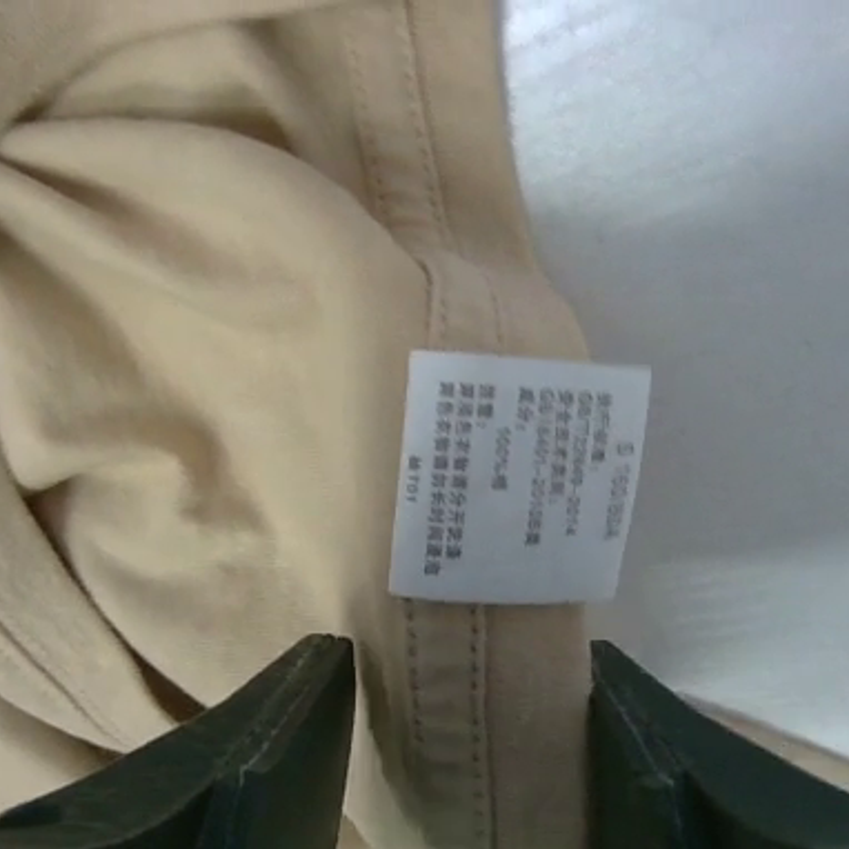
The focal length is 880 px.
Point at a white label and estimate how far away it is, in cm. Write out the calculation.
Pixel: (518, 472)
Edge pixels: (510, 602), (530, 359)
Apparent size = √((530 − 510)² + (602 − 359)²) = 244 px
True size ≈ 3.4 cm
Depth = focal length × true size / apparent size = 880 × 3.4 / 244 = 12.3 cm
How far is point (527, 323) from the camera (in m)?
0.126
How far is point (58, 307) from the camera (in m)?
0.151
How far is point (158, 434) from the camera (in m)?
0.156
